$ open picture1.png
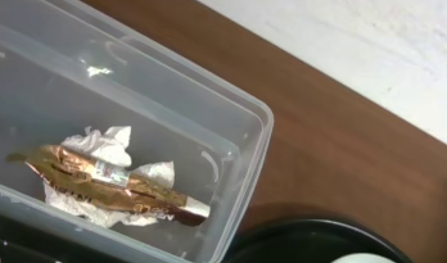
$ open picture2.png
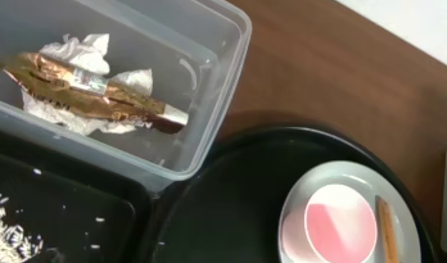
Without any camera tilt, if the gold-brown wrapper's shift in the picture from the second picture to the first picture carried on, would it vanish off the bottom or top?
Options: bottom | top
bottom

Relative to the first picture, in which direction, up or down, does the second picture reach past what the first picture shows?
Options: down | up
down

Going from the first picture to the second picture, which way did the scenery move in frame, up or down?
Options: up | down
up

